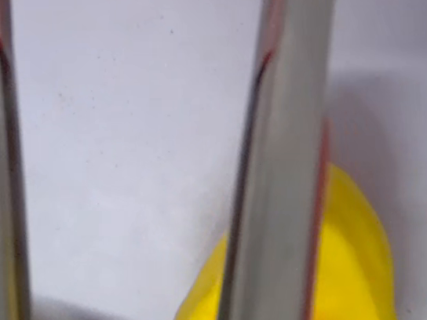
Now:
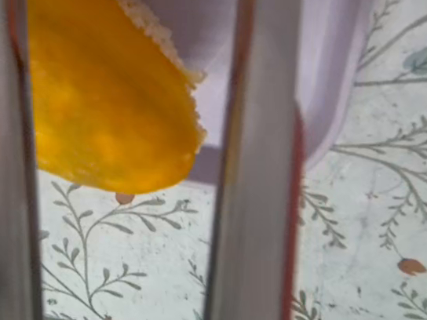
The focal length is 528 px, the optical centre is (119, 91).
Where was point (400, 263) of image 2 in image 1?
out of view
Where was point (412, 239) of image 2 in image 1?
out of view
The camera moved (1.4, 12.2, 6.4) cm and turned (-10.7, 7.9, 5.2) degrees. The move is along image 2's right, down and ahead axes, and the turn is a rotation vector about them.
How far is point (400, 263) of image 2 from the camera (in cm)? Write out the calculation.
Match in image 1: out of view, so can't triangulate
Depth ≈ 18.3 cm
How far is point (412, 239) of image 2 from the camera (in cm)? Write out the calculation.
Match in image 1: out of view, so can't triangulate
Depth ≈ 17.8 cm
